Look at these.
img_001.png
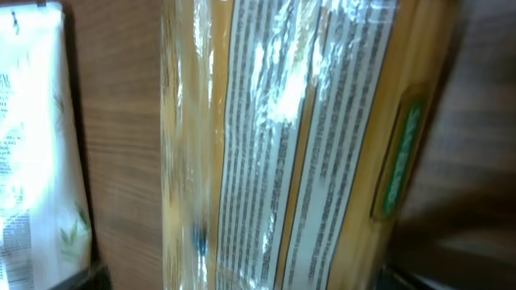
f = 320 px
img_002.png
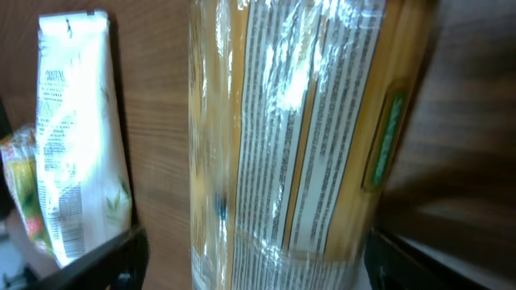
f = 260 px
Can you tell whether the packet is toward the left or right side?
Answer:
left
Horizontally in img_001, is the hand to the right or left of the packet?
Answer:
right
